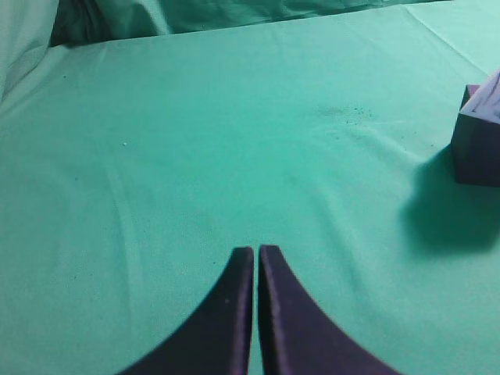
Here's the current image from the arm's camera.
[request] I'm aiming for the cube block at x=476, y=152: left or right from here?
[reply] right
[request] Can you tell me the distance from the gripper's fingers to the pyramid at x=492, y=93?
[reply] roughly 28.5 cm
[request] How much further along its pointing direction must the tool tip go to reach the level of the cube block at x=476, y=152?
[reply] roughly 18.7 cm
